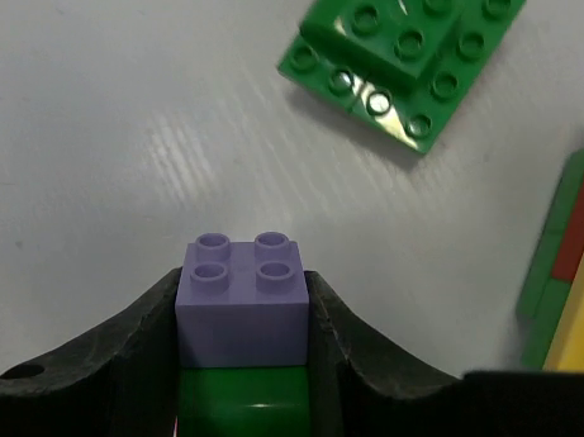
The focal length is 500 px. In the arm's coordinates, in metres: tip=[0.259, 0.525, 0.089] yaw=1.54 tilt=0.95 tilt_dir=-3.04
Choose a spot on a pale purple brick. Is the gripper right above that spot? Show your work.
Pale purple brick: at (243, 299)
Where the gripper would land: (245, 282)
Error right in the image ≈ 0.006 m
Error up in the image ≈ -0.002 m
Image right, in the arm's axes = (cos(yaw), sin(yaw)) = (cos(1.54), sin(1.54)) = (0.031, 1.000)
Image up, in the arm's axes = (-sin(yaw), cos(yaw)) = (-1.000, 0.031)
Move = error right × image right + error up × image up = 0.006 × (0.031, 1.000) + (-0.002) × (-1.000, 0.031) = (0.002, 0.006) m
Goal = tip + move = (0.259, 0.525) + (0.002, 0.006) = (0.261, 0.531) m
Distance to move = √(0.002² + 0.006²) = 0.006 m
Lined up (within 0.02 m)? 0.006 < 0.02, so yes
